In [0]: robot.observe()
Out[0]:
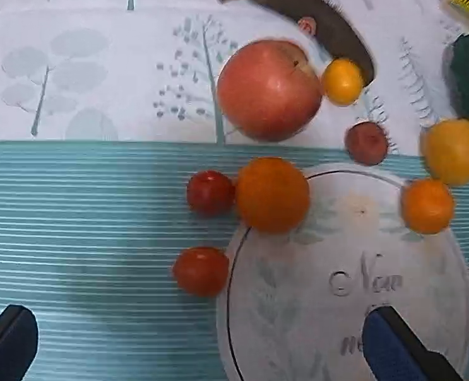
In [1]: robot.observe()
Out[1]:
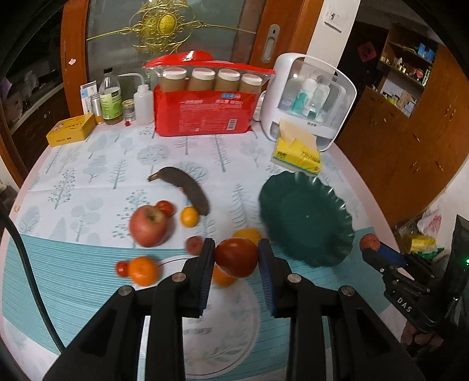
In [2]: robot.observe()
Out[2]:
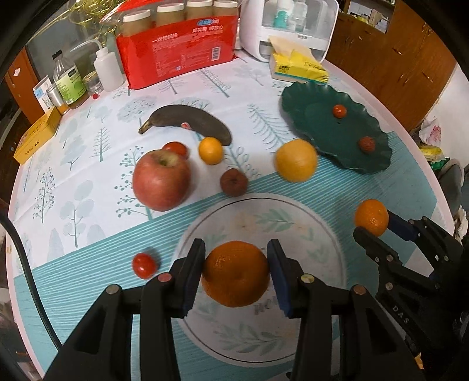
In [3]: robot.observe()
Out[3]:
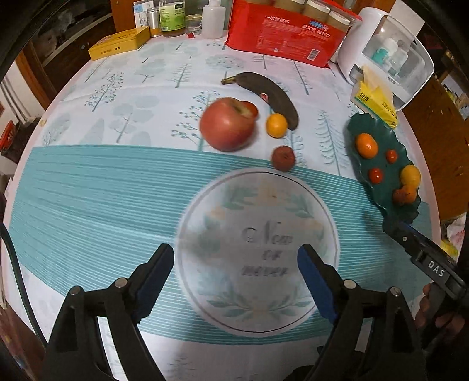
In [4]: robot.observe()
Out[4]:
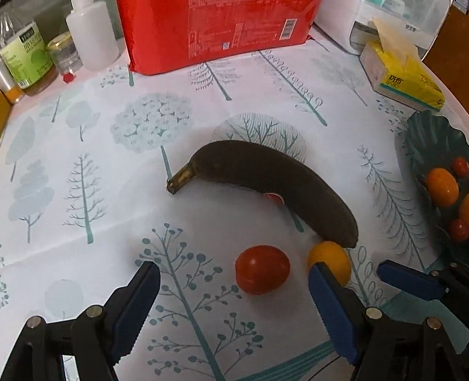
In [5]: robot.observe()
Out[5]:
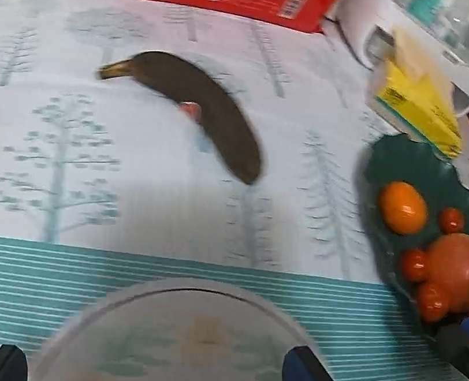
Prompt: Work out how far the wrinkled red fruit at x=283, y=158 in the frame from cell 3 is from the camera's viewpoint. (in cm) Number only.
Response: 20.5

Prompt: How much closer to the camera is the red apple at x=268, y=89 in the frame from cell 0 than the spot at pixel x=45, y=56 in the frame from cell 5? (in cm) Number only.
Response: 3.9

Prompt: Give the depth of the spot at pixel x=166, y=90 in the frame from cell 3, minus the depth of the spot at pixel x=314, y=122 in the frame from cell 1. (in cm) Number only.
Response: -20.3

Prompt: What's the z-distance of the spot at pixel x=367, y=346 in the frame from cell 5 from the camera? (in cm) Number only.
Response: 22.8

